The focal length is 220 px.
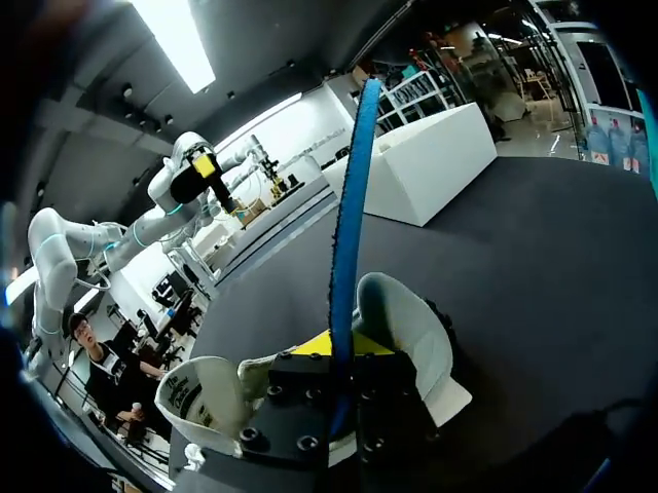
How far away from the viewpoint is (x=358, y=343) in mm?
95

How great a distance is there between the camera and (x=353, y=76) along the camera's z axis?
3833 mm

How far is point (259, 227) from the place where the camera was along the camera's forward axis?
1768mm

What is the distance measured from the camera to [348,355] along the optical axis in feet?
0.286

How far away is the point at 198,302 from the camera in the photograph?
6.502 feet

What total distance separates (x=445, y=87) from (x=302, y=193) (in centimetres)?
252.6

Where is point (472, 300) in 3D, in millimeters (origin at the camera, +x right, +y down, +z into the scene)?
(131, 48, 188)

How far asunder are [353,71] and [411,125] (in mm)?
5006

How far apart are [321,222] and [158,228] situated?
21.05 inches

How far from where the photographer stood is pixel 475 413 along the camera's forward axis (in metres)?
0.104

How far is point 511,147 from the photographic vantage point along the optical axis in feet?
6.569

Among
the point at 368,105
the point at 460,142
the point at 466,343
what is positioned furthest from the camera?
the point at 460,142

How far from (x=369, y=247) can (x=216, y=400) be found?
34.7 cm

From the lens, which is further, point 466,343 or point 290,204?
point 290,204

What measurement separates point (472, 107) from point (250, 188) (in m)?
4.290

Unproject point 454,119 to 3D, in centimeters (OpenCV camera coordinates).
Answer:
(20.7, -24.8, 30.7)

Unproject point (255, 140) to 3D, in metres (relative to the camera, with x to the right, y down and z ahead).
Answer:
(-0.633, -0.811, 1.308)

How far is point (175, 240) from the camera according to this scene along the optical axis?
139.1cm

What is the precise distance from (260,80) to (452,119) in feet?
16.228

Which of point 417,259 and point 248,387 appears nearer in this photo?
point 248,387

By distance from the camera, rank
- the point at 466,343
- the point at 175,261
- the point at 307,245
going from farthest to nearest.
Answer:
the point at 175,261, the point at 307,245, the point at 466,343

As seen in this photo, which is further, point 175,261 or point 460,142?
point 175,261

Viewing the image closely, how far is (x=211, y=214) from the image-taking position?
1418mm
